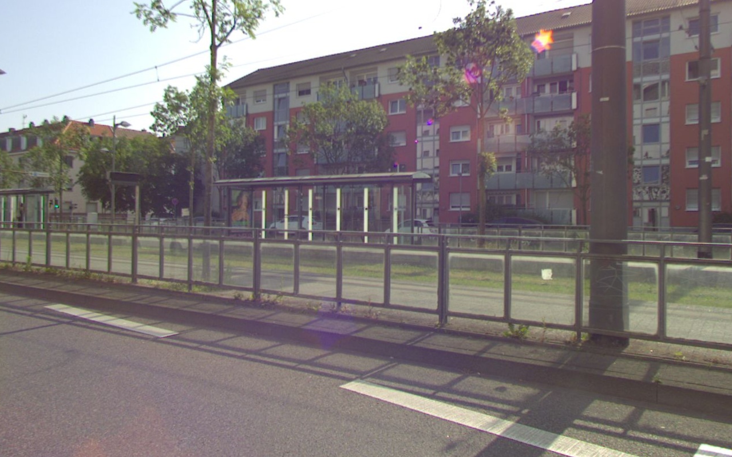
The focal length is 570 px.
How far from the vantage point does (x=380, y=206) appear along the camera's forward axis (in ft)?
158

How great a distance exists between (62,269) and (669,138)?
36.3m

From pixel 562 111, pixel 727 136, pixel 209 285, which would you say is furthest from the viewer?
pixel 562 111

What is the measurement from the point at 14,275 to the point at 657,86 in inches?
1535

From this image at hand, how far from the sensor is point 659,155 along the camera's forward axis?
138 feet

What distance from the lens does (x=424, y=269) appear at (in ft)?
53.8

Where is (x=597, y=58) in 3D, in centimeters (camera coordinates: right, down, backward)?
(220, -157, -542)

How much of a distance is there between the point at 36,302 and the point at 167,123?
56.6ft

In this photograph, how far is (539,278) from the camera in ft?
44.7

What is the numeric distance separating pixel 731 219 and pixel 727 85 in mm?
8251

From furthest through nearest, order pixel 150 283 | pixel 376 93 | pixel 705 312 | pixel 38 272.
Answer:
pixel 376 93
pixel 38 272
pixel 150 283
pixel 705 312

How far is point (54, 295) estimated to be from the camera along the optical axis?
30.3 ft

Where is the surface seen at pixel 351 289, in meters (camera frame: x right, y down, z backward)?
(-0.24, 0.92, -8.92)

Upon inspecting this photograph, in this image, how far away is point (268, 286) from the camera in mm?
9398

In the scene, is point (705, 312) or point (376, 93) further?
point (376, 93)

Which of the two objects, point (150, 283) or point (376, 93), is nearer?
point (150, 283)

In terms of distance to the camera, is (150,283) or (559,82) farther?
(559,82)

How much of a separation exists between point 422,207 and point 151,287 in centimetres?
3827

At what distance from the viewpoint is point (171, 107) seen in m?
25.2

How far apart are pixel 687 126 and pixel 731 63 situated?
4167 millimetres

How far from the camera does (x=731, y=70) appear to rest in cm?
3430

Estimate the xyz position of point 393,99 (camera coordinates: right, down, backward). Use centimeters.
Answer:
(227, -1048, -4753)

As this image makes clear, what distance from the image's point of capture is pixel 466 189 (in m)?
43.9
